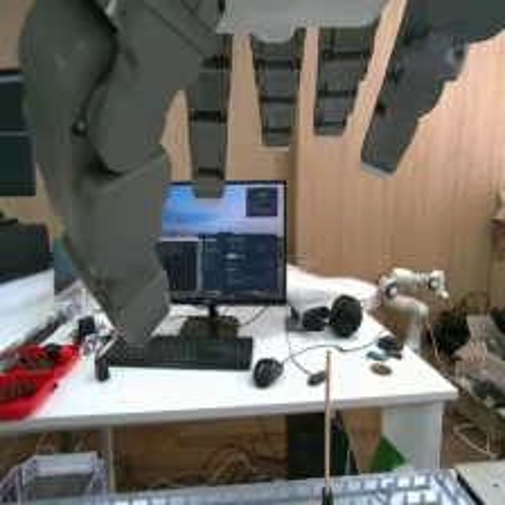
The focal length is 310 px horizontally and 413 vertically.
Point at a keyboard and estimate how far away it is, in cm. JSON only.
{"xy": [163, 350], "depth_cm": 93.6}
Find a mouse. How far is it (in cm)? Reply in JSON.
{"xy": [267, 370], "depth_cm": 79.7}
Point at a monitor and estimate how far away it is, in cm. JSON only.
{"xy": [16, 161], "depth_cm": 106.3}
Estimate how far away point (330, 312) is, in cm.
107.6
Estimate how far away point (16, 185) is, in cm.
107.0
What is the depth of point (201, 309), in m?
1.27
